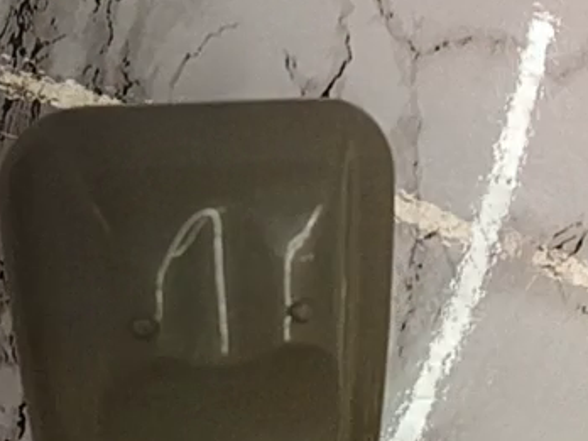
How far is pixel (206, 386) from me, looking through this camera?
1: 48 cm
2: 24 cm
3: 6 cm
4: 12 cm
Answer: 3: 6 cm
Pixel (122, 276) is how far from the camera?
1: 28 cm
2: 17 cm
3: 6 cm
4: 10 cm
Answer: 3: 6 cm
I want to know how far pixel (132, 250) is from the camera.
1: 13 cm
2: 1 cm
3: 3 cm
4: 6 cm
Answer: 4: 6 cm
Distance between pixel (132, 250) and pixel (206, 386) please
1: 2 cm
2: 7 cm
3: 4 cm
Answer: 1: 2 cm
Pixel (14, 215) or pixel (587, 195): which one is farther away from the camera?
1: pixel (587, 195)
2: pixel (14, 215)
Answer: 1: pixel (587, 195)
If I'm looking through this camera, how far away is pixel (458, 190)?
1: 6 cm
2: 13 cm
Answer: 2: 13 cm
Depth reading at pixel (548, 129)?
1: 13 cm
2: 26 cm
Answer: 1: 13 cm
